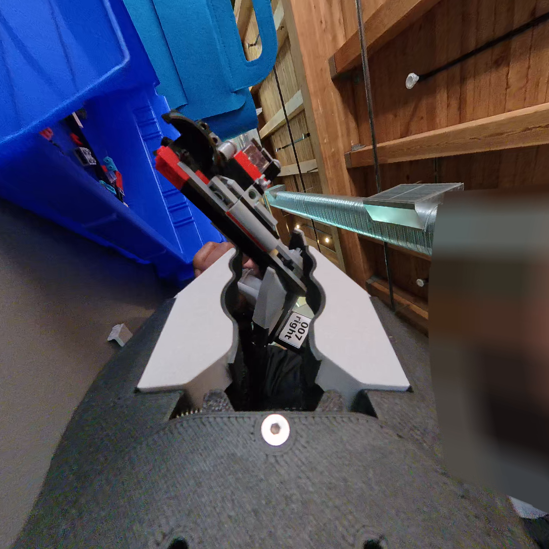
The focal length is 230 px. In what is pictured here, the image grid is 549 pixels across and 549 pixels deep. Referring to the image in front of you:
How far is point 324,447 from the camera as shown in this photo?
1.87 inches

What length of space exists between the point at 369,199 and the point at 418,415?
262.0cm

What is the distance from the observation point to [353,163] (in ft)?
11.913

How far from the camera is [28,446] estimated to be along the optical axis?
9.7 cm

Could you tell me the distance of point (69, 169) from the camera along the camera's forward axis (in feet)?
0.379

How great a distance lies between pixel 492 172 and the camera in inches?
85.60

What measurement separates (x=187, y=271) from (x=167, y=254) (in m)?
0.072

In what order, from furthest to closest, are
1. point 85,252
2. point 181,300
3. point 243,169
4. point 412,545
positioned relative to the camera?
1. point 85,252
2. point 243,169
3. point 181,300
4. point 412,545

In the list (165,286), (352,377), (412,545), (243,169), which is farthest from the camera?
(165,286)

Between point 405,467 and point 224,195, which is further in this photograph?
point 224,195

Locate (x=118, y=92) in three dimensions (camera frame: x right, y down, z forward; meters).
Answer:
(-0.224, -0.262, 0.331)

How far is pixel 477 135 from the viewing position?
190.9 centimetres

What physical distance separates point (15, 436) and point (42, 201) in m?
0.111

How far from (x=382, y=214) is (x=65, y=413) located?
2.578 meters

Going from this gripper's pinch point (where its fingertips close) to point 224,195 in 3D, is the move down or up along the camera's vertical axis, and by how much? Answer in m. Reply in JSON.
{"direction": "up", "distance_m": 0.022}

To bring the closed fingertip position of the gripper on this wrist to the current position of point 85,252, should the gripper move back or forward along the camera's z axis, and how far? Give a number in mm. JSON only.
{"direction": "forward", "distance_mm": 36}

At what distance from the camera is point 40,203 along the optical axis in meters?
0.125

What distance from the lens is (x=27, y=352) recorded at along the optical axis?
0.369 feet

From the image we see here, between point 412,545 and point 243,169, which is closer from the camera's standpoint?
point 412,545

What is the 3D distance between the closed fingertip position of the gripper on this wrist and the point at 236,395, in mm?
284

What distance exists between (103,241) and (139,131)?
21.3 centimetres

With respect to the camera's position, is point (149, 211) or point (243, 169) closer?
point (243, 169)

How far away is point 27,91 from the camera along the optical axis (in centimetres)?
9.8

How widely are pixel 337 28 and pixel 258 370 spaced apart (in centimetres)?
455.0

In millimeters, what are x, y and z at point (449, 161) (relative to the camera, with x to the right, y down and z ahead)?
(1900, -1225, 2508)

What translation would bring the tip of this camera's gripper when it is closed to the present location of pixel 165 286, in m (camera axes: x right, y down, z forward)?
(-0.160, 0.034, 0.187)

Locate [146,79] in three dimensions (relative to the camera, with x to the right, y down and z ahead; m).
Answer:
(-0.186, -0.282, 0.333)
